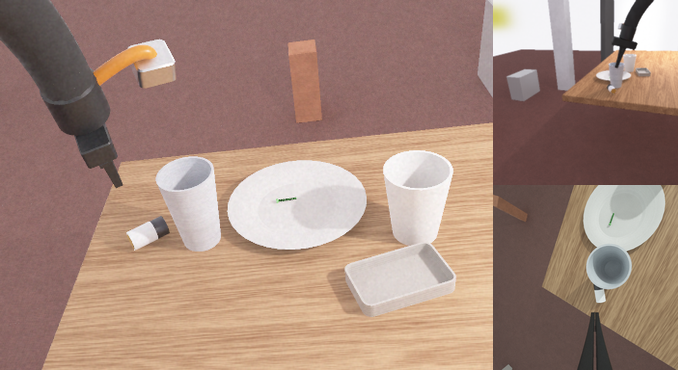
Q: Tell me whether the point at 561,324 is closer to the camera than the cup seen at 609,266. Answer in JSON.
A: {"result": false}
Q: Compute the norm of the vector from the battery seen at 599,294 to the plate seen at 628,216. In centimeters, please. A rough figure will do. Answer in JSON.
A: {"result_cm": 20}
Q: I'd like the distance from the camera to the point at 643,279. In centimeters, please. A rough figure will do. Answer in JSON.
A: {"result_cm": 21}
Q: Okay, the point at 537,298 versus the battery seen at 599,294: which one's closer to the camera? Answer in JSON.
A: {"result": "battery seen at 599,294"}
Q: Need to know the nearer one: the plate seen at 628,216 or the point at 613,368. Answer in JSON.
A: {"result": "plate seen at 628,216"}
Q: Based on this photo, what's the distance between the point at 643,279 and the bolt seen at 611,219? In centimeters, please. A rough figure will do. Answer in JSON.
A: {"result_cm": 17}
Q: How far does the camera sit from the bolt seen at 611,219? In centimeters, please. A rough figure will do. Answer in JSON.
A: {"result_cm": 22}
